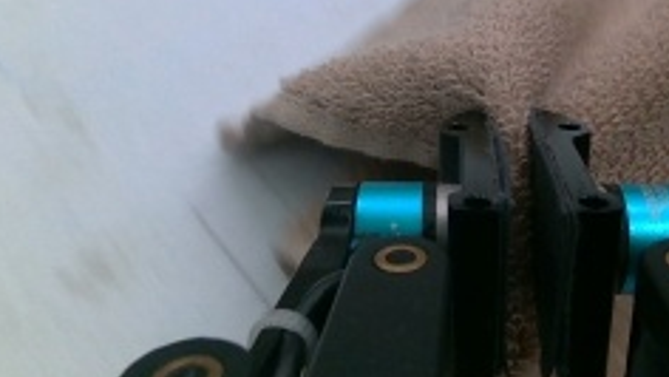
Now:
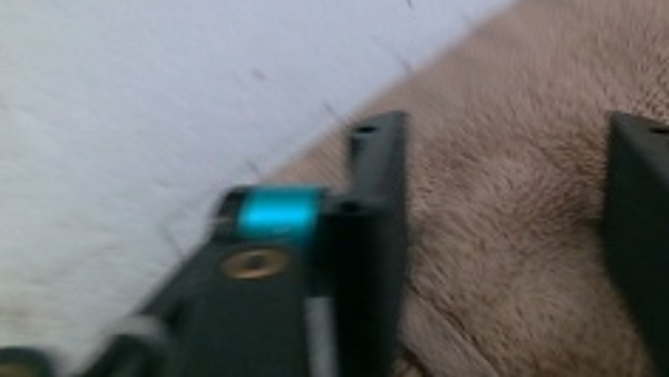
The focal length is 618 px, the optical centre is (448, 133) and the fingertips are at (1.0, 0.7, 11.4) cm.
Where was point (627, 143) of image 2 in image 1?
[533, 138]
